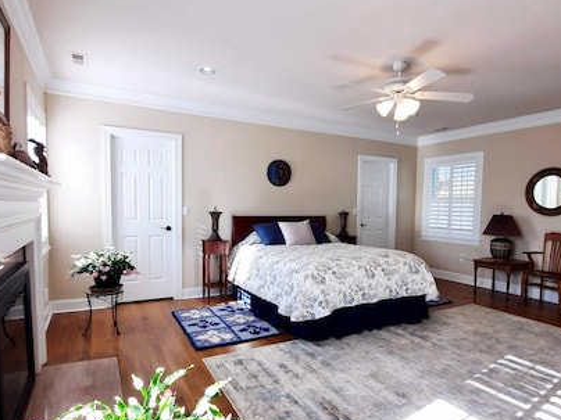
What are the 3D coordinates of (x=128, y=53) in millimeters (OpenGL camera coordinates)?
(-1309, 1368, -3425)

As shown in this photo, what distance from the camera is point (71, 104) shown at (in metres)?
4.36

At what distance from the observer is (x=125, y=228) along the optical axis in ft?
15.1

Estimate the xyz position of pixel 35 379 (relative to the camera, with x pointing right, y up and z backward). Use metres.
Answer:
(-1.67, -1.18, -2.63)

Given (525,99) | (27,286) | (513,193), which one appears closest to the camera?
(27,286)

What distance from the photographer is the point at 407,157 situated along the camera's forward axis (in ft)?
21.4

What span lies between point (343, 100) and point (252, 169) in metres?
1.61

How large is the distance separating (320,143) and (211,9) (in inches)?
133

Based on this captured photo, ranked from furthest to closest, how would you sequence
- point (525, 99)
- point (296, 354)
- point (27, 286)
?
point (525, 99), point (296, 354), point (27, 286)

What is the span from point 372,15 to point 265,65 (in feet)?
4.10

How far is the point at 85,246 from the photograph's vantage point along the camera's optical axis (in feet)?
14.4

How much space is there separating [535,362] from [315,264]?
1.98m

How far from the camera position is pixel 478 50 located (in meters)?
2.91

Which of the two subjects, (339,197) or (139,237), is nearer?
(139,237)

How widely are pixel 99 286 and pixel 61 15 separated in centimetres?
221

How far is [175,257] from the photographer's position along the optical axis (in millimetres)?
4805

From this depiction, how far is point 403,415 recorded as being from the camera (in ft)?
6.74

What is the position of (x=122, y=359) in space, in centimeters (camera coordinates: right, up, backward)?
(-123, -121, -297)

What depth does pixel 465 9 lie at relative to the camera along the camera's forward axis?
2340mm

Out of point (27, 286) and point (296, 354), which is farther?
point (296, 354)

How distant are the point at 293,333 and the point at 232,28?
263 cm

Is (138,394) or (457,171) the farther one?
(457,171)

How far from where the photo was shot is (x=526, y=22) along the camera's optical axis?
8.02ft
